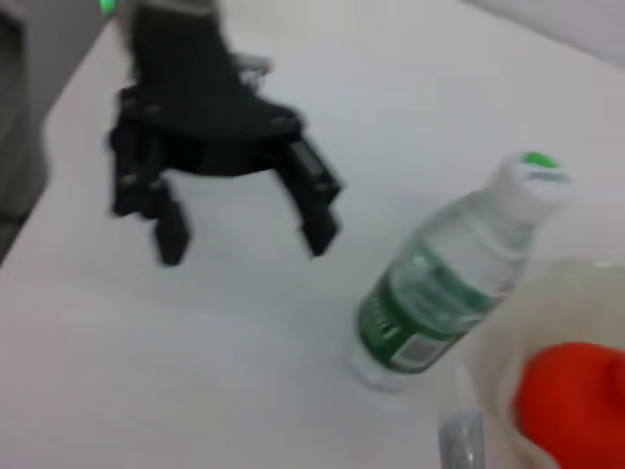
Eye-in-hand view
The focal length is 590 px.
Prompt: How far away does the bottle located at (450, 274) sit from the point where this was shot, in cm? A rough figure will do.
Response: around 29 cm

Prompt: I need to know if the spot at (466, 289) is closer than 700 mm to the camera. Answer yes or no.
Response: yes

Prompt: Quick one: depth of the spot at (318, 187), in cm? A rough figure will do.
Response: around 28 cm

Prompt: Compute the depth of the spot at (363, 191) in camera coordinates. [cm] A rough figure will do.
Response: around 48 cm

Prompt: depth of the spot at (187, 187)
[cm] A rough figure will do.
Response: around 43 cm

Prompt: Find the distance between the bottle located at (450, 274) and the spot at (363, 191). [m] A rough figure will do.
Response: around 0.20 m

